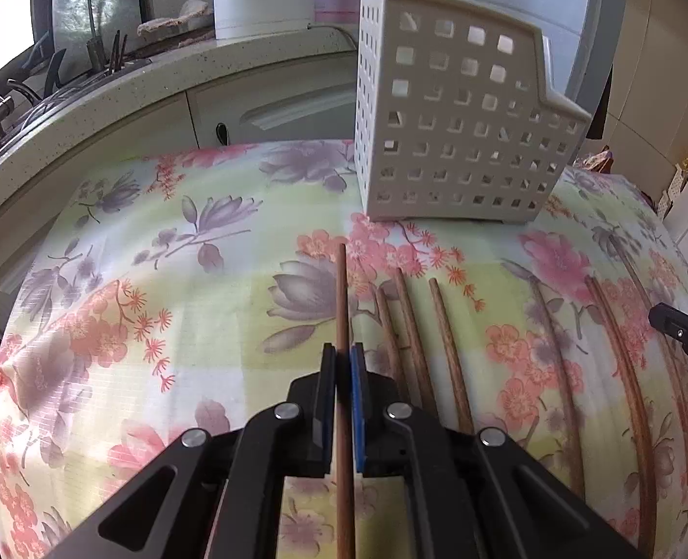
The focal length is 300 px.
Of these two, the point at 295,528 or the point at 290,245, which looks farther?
the point at 290,245

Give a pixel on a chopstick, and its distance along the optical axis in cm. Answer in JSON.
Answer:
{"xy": [343, 295], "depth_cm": 15.5}

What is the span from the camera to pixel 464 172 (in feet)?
0.555

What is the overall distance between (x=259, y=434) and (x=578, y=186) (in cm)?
39.7

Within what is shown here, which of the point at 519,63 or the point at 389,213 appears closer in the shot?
the point at 519,63

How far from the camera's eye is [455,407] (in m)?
0.129

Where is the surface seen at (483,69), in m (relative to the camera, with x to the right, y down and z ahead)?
(0.070, -0.106, 0.112)

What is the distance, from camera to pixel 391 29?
0.098m

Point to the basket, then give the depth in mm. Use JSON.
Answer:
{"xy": [452, 120], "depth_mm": 139}

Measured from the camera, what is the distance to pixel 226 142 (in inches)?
14.46

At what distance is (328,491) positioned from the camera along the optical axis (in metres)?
0.106

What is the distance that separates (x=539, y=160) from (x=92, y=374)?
0.311 metres

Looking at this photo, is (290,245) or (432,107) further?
(290,245)

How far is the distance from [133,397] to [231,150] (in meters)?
0.234

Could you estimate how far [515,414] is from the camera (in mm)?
126

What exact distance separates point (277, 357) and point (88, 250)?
190 millimetres

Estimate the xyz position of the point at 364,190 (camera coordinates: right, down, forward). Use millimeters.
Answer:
(14, -59, 192)

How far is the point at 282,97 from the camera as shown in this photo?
0.387 metres

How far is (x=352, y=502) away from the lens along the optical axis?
0.096 metres
